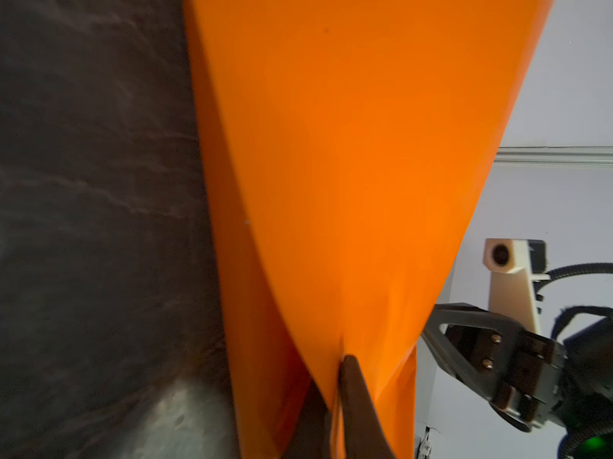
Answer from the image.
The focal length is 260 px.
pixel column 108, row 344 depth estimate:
6.8 cm
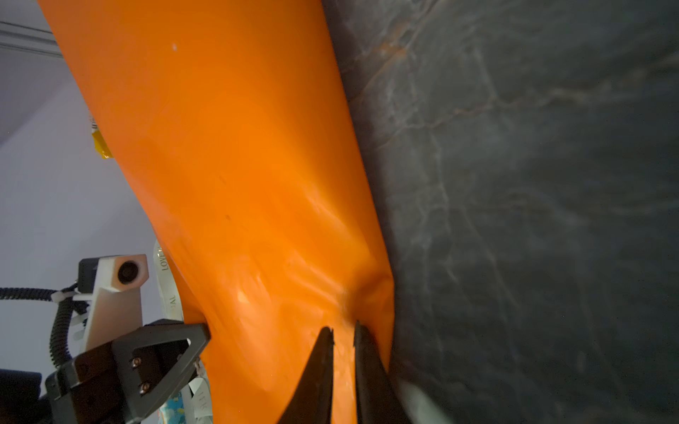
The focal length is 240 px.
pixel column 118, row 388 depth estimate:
20.2 cm
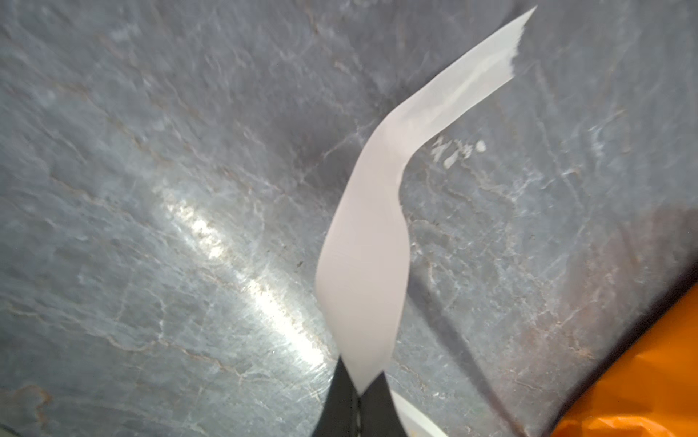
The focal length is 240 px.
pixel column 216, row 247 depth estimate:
12.9 cm
